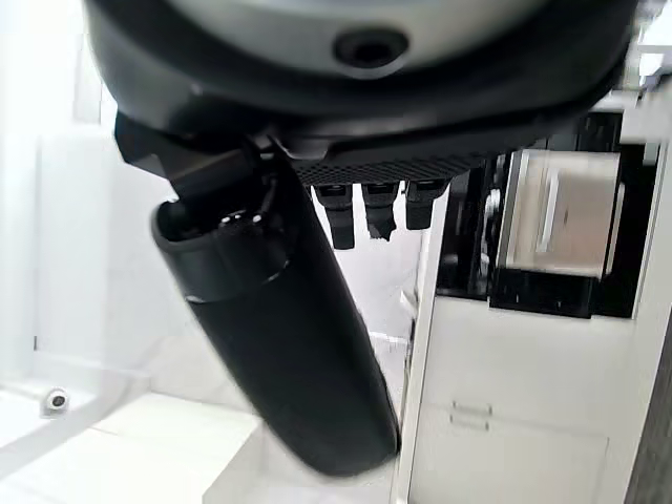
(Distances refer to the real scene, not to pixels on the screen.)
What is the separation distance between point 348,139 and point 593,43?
3.7 cm

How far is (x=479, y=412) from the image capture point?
3.729 ft

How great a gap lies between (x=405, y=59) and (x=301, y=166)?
0.100ft

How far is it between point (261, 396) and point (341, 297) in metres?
0.029

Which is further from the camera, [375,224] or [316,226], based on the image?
[375,224]

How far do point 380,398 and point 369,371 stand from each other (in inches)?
0.40

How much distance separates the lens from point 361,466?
3.37 inches

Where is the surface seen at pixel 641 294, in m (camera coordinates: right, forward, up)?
(0.979, 1.007, -0.104)

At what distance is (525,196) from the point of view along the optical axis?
938mm

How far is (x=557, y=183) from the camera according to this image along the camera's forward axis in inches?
35.88

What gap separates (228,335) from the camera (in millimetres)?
66

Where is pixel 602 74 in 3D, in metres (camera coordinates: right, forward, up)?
(0.040, 0.047, 0.028)

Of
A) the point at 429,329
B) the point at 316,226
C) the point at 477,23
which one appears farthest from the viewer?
the point at 429,329

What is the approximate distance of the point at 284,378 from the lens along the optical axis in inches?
2.80

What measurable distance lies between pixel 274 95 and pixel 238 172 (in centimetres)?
1.4

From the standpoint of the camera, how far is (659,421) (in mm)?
980

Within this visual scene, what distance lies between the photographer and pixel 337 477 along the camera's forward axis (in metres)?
0.087

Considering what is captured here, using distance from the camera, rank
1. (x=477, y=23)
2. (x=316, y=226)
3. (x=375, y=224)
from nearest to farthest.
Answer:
(x=477, y=23) < (x=316, y=226) < (x=375, y=224)

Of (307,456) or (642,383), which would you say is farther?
(642,383)

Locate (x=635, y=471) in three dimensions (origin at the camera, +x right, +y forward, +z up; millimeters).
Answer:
(1000, 1029, -694)

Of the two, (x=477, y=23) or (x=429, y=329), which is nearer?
(x=477, y=23)

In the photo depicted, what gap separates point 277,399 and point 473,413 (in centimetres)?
129.0

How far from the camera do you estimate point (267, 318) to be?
0.064 m
